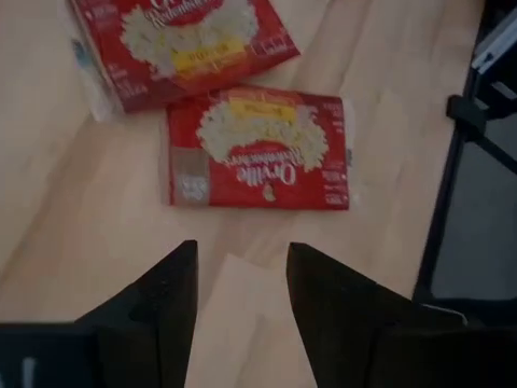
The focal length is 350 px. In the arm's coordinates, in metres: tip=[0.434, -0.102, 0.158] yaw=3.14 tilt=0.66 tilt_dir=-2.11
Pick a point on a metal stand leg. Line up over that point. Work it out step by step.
Metal stand leg: at (471, 120)
Spot straight below the gripper: (148, 265)
Offset right in the picture ≈ 0.355 m
Offset up in the picture ≈ 0.163 m
Picture right, in the arm's axes = (cos(yaw), sin(yaw)) = (cos(3.14), sin(3.14)) = (-1.000, 0.002)
Picture up, in the arm's axes = (-sin(yaw), cos(yaw)) = (-0.002, -1.000)
Move = offset right · picture right + offset up · picture up = 0.355 · (-1.000, 0.002) + 0.163 · (-0.002, -1.000) = (-0.355, -0.162) m
New position = tip + move = (0.434, -0.102) + (-0.355, -0.162) = (0.079, -0.264) m
Distance to move = √((-0.355)² + (-0.162)²) = 0.390 m
Lined up before the move (within 0.02 m)? 0.390 ≥ 0.02, so no
